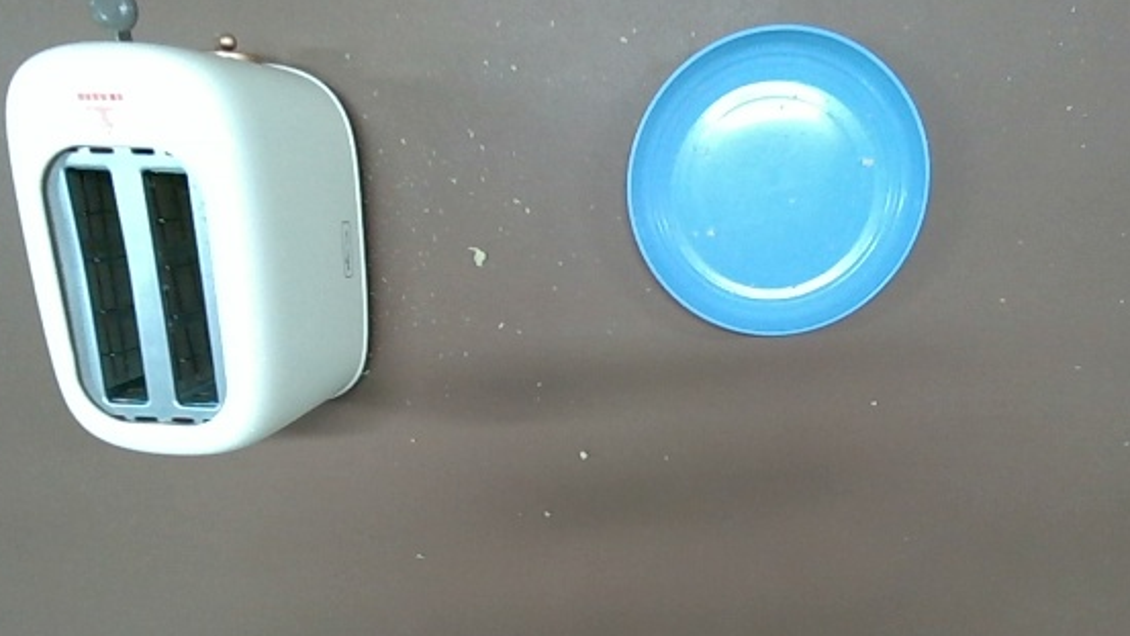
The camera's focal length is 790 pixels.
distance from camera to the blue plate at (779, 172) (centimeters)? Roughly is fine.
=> 54cm
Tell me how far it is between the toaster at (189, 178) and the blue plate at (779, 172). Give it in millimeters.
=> 357mm
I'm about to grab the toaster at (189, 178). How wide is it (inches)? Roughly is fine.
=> 8in
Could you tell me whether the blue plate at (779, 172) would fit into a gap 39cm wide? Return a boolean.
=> True
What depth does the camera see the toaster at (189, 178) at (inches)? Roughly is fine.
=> 16in
